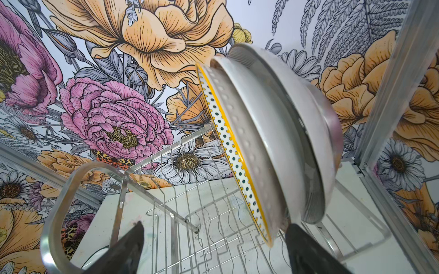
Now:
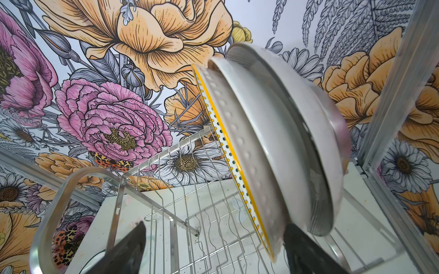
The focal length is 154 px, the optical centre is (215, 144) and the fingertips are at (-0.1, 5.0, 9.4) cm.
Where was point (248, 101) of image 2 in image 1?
[249, 96]
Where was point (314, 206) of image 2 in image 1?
[308, 198]
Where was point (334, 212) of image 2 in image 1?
[325, 201]
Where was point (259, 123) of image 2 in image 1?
[259, 118]
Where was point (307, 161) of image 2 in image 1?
[303, 157]
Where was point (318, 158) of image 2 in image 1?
[312, 152]
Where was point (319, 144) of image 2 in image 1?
[313, 139]
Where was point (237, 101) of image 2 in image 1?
[239, 96]
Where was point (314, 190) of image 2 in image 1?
[308, 183]
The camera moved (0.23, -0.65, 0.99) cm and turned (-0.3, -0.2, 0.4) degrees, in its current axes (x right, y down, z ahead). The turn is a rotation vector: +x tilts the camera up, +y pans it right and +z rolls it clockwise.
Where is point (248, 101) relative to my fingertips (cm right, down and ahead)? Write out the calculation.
In image 1: (249, 96)
Lens distortion: small
Corrected for the turn = (249, 96) rotated by (0.3, 0.2, -0.4) degrees = (249, 95)
Shift in y = 95 - 101 = -6 px, too small to triangulate
Depth ≈ 9.2 cm
Right of the camera ≈ 2.0 cm
Down from the camera ≈ -2.4 cm
Offset = (right, down, depth) - fingertips = (2.0, -2.4, 9.2) - (-0.1, 5.0, 9.4) = (2.1, -7.4, -0.2) cm
Between the fingers? no
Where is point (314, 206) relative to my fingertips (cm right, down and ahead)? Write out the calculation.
In image 1: (308, 198)
Lens distortion: small
Corrected for the turn = (308, 198) rotated by (0.3, 0.2, -0.4) degrees = (309, 197)
Shift in y = 197 - 206 = -9 px, too small to triangulate
Depth ≈ 10.5 cm
Right of the camera ≈ 6.8 cm
Down from the camera ≈ 4.0 cm
Offset = (right, down, depth) - fingertips = (6.8, 4.0, 10.5) - (-0.1, 5.0, 9.4) = (6.9, -1.0, 1.1) cm
Between the fingers? no
